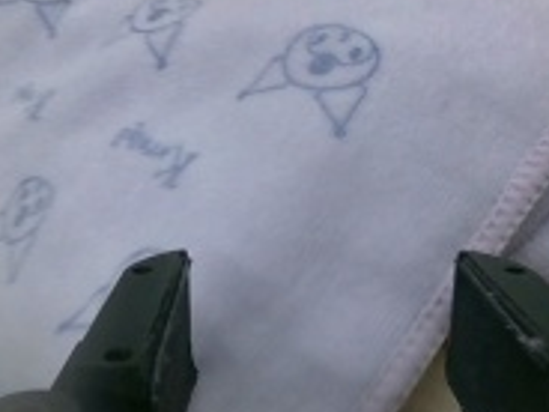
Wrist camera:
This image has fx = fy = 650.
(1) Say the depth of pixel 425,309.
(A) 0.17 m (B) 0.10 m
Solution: B
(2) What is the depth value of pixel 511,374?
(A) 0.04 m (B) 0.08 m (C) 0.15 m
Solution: B
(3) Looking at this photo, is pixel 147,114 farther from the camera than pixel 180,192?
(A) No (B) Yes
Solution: B
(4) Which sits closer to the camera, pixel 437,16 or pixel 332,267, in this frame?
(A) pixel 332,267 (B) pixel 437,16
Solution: A
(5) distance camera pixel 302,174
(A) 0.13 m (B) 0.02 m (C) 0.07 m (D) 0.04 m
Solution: A
